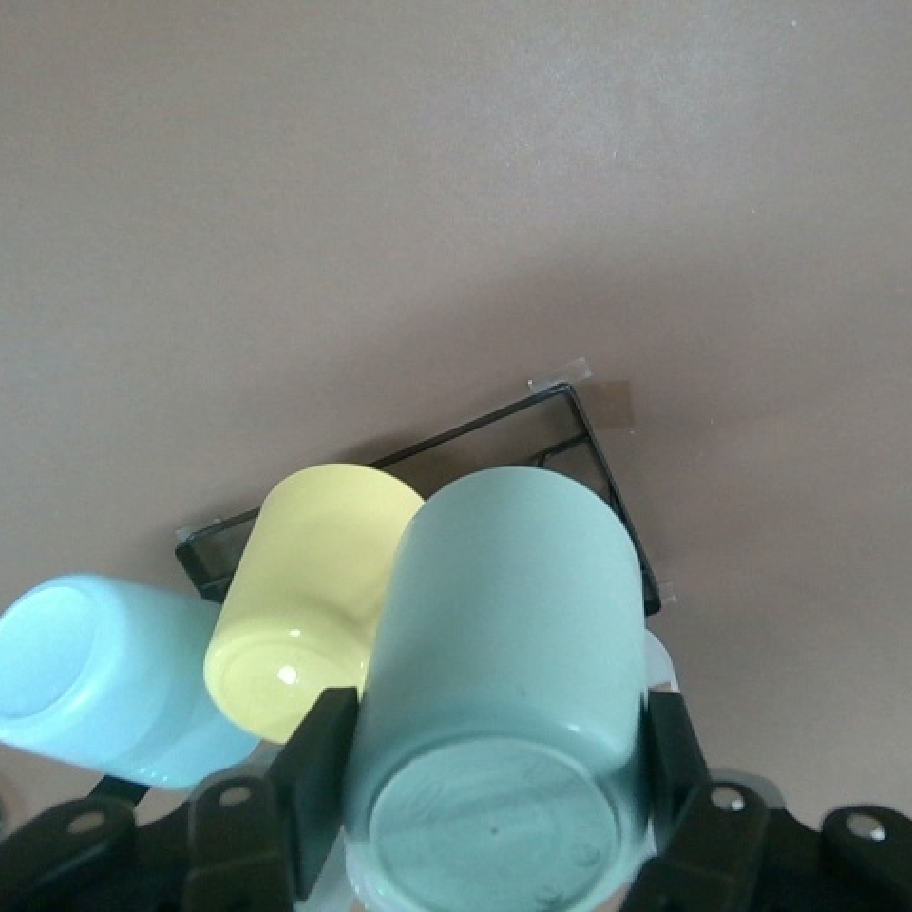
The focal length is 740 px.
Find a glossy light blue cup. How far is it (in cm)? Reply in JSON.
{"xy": [88, 679], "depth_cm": 23.4}
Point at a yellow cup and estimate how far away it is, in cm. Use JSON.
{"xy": [295, 627], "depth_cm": 22.4}
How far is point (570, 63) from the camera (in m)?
0.315
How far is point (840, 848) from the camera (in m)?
0.100
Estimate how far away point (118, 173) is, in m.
0.334
